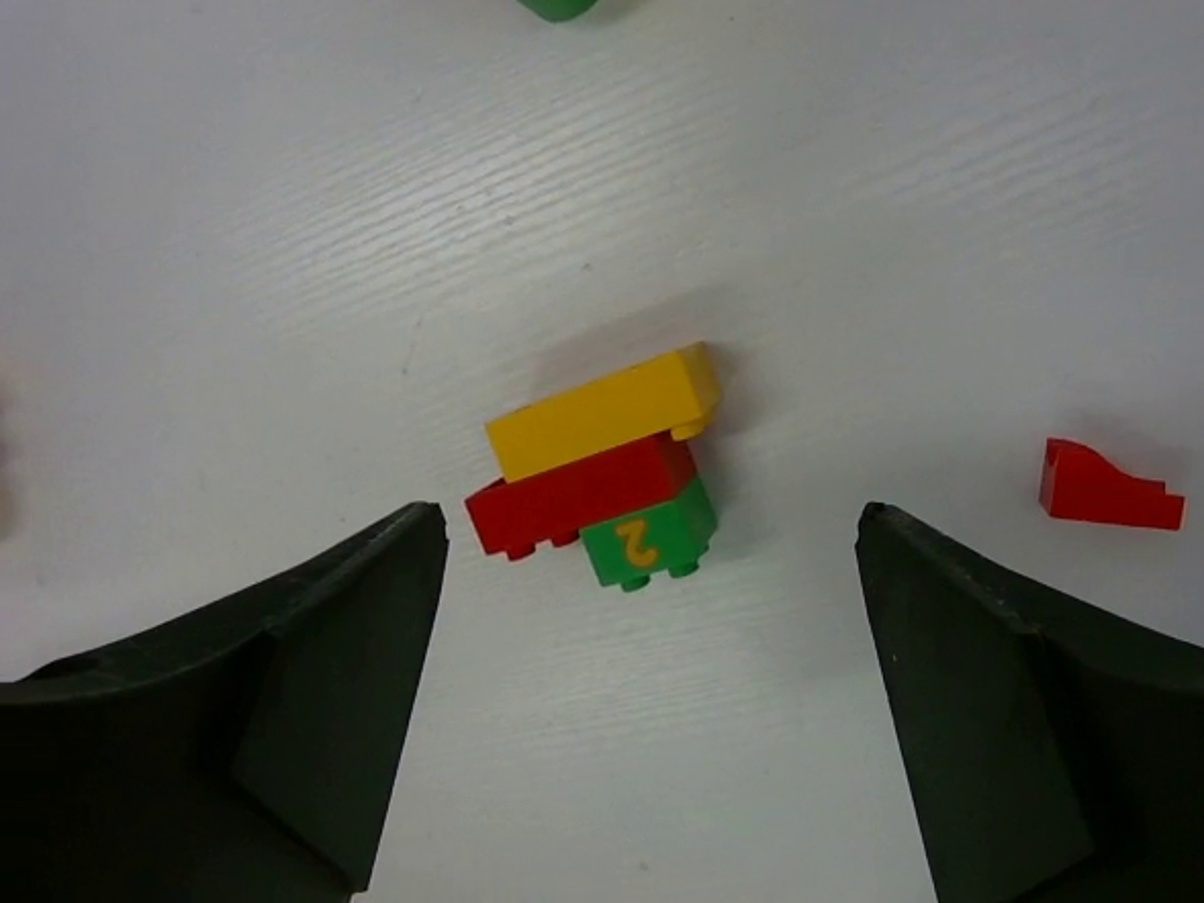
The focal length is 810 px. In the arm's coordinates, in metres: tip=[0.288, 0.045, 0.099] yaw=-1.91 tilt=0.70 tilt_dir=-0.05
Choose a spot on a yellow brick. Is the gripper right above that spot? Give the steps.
Yellow brick: pixel (669, 391)
Going straight down, the gripper lands at: (733, 415)
Offset right in the image ≈ -0.013 m
Offset up in the image ≈ 0.012 m
Image right, in the arm's axes = (cos(yaw), sin(yaw)) = (cos(-1.91), sin(-1.91)) = (-0.333, -0.943)
Image up, in the arm's axes = (-sin(yaw), cos(yaw)) = (0.943, -0.333)
Move = offset right × image right + offset up × image up = -0.013 × (-0.333, -0.943) + 0.012 × (0.943, -0.333) = (0.016, 0.008) m
Target = tip + move = (0.288, 0.045) + (0.016, 0.008) = (0.304, 0.053) m
Length of the move = √(0.016² + 0.008²) = 0.018 m
Lined up (within 0.02 m)? 0.018 < 0.02, so yes
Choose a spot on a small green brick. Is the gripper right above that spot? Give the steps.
Small green brick: pixel (661, 536)
Going straight down, the gripper lands at: (733, 415)
Offset right in the image ≈ -0.016 m
Offset up in the image ≈ -0.029 m
Image right, in the arm's axes = (cos(yaw), sin(yaw)) = (cos(-1.91), sin(-1.91)) = (-0.333, -0.943)
Image up, in the arm's axes = (-sin(yaw), cos(yaw)) = (0.943, -0.333)
Move = offset right × image right + offset up × image up = -0.016 × (-0.333, -0.943) + (-0.029) × (0.943, -0.333) = (-0.022, 0.025) m
Target = tip + move = (0.288, 0.045) + (-0.022, 0.025) = (0.266, 0.070) m
Length of the move = √((-0.022)² + 0.025²) = 0.033 m
Lined up (within 0.02 m)? 0.033 ≥ 0.02, so no
